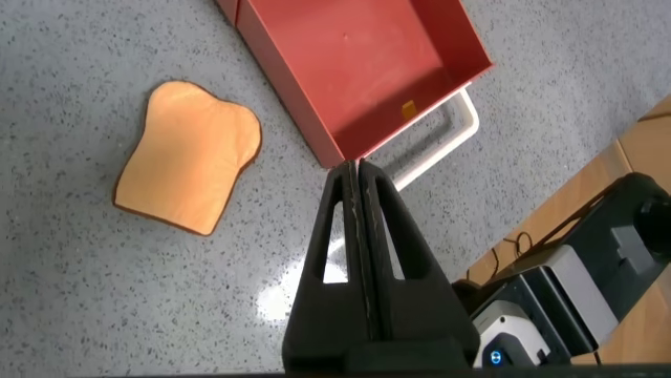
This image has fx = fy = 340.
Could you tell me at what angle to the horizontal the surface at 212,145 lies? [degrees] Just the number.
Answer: 1
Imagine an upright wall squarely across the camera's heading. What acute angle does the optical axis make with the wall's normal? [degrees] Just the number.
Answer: 70
